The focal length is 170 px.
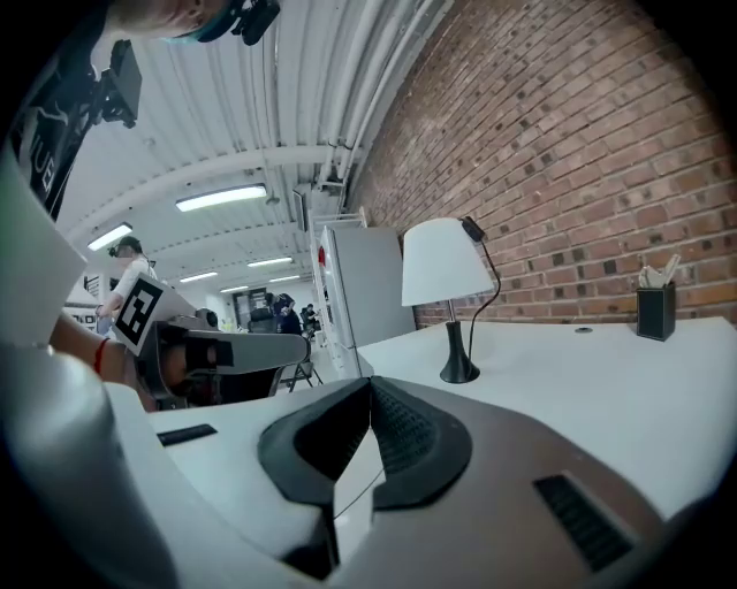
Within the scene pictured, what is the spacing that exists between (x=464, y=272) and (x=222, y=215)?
374.3cm

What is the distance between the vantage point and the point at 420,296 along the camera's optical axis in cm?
34.2

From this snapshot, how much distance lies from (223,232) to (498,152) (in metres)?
4.373

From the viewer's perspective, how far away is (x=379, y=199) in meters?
1.607

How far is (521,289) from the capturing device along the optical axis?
0.583 meters

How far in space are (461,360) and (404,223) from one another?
45.88 inches

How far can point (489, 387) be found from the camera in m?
0.297

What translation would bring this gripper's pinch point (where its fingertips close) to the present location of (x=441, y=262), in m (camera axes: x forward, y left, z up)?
(0.214, -0.146, 0.111)

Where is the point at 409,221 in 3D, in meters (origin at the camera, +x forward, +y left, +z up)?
(1.232, -0.295, 0.536)

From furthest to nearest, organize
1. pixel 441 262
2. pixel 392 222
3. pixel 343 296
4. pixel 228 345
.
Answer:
pixel 392 222, pixel 343 296, pixel 441 262, pixel 228 345

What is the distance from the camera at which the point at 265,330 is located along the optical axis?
7.737 feet

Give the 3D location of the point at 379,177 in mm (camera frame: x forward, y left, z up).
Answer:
(1507, -91, 1119)

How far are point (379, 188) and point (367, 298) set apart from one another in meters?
1.146

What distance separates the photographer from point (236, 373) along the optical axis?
0.358 feet

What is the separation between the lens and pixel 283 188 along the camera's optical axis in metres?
2.280

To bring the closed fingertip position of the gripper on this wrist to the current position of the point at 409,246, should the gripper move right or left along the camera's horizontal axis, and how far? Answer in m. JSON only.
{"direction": "right", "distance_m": 0.096}

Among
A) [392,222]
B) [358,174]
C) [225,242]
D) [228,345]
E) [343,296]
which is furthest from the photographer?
[225,242]

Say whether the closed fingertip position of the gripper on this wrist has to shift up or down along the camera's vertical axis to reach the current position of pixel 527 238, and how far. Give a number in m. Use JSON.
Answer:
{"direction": "up", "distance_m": 0.262}

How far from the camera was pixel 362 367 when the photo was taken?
44.15 inches

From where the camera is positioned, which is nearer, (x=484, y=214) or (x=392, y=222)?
(x=484, y=214)

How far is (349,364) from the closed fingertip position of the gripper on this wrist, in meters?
1.246

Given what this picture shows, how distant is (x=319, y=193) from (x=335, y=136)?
0.995 meters

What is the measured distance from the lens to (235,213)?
2485 mm

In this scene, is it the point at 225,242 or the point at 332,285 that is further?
the point at 225,242

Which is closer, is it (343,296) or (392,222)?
(343,296)

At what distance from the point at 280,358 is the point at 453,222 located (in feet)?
1.250

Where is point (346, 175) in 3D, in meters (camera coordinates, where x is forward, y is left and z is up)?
(1.844, 0.287, 1.409)
